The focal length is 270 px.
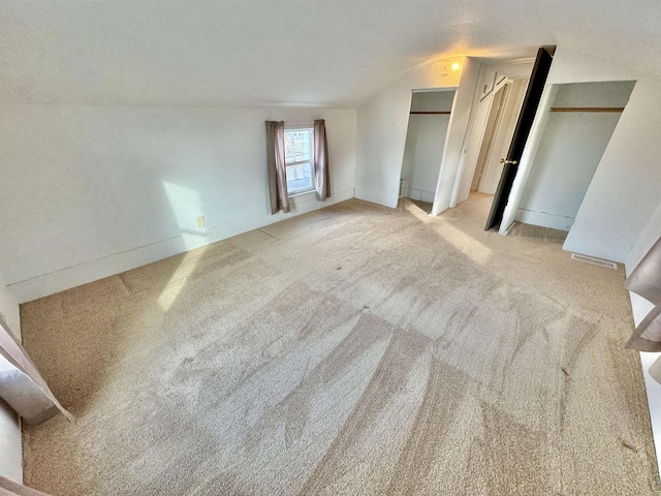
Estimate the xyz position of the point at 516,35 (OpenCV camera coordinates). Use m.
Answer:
(1.62, -1.84, 2.32)

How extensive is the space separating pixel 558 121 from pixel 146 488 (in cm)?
496

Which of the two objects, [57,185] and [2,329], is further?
[57,185]

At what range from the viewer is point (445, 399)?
1.48 metres

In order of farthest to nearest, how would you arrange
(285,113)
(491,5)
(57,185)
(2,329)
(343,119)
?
1. (343,119)
2. (285,113)
3. (57,185)
4. (491,5)
5. (2,329)

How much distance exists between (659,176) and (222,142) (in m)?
4.25

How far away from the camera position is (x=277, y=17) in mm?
1722

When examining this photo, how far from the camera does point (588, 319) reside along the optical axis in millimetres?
2035

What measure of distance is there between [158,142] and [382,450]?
2.99m

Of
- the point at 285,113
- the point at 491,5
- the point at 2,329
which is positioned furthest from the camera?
the point at 285,113

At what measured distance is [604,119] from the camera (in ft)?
10.1

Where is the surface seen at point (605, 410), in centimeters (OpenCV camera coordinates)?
(146, 86, 142)

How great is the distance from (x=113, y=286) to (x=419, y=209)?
161 inches

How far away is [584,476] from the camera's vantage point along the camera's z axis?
117 cm

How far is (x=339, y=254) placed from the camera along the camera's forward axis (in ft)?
9.71

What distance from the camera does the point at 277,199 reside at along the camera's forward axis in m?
3.61

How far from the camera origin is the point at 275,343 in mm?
1841

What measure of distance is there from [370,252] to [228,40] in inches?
86.7

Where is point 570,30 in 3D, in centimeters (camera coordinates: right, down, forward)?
(183, -165, 204)

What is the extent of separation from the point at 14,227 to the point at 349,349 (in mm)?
2666

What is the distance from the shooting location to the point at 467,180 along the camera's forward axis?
15.3 ft

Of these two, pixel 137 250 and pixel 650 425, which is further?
pixel 137 250

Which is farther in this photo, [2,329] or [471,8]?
[471,8]
